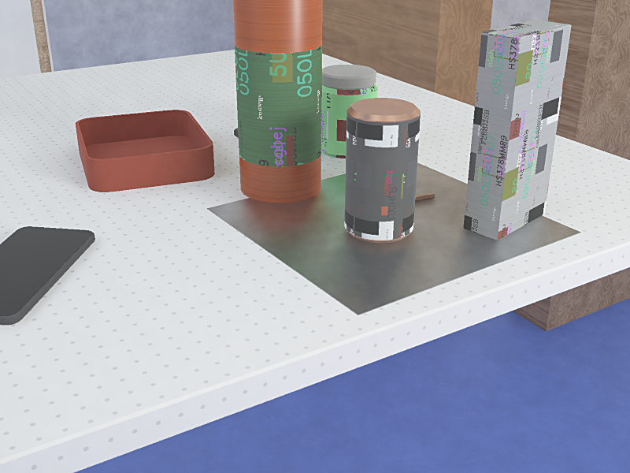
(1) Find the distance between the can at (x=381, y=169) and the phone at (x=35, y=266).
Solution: 31.0 centimetres
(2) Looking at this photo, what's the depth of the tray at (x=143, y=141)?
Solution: 97.7 centimetres
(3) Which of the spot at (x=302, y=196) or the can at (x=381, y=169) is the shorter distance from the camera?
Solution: the can at (x=381, y=169)
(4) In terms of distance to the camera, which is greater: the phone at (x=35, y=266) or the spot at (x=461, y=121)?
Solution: the spot at (x=461, y=121)
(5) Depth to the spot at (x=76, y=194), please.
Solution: 82.6 centimetres
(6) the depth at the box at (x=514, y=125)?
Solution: 68.0 centimetres
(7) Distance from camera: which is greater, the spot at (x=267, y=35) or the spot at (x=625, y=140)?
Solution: the spot at (x=625, y=140)
